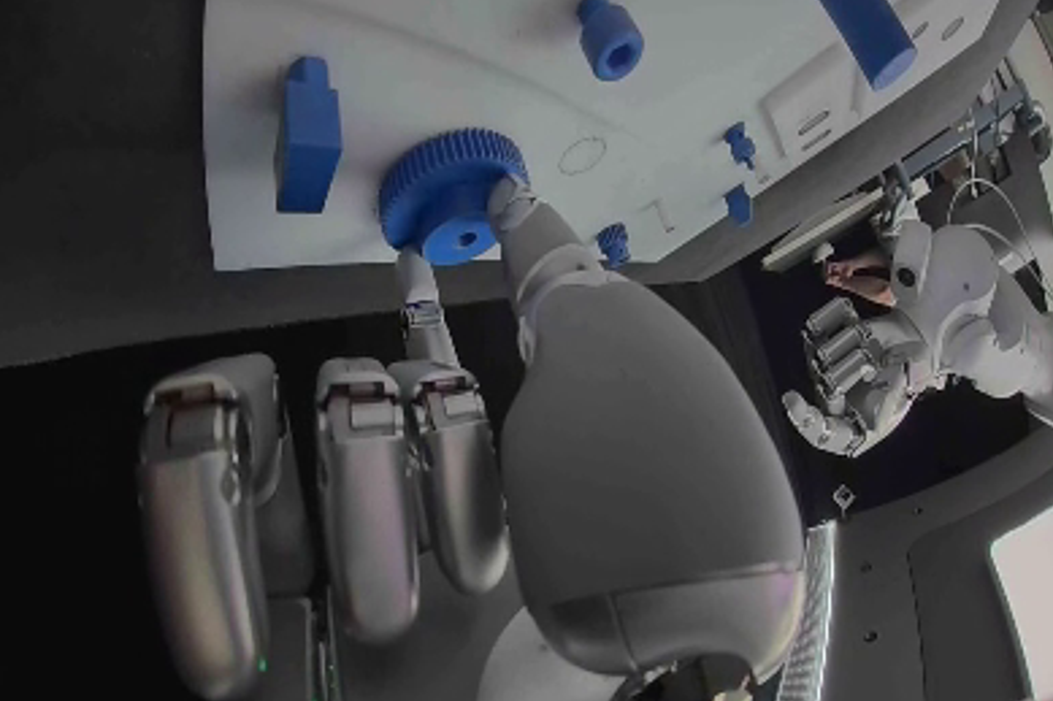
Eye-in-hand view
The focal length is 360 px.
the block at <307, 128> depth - 6.5 cm.
